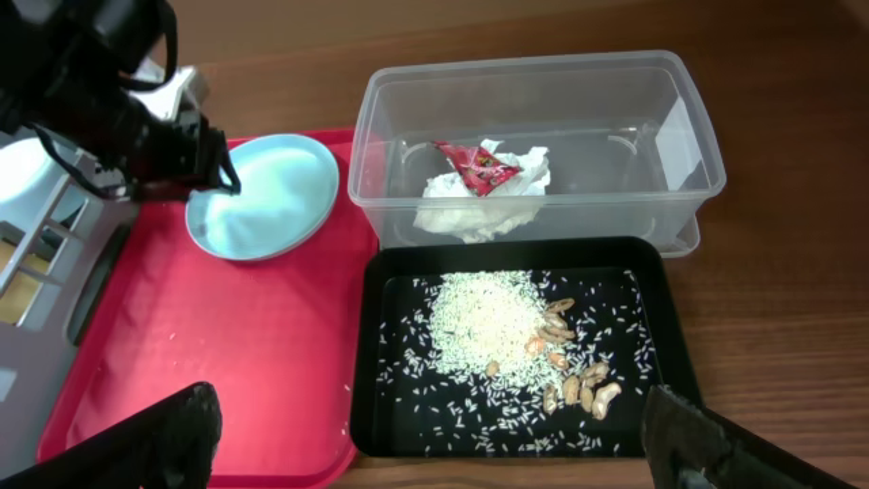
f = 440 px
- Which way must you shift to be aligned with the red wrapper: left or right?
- Right.
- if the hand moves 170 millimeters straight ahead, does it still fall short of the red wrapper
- Yes.
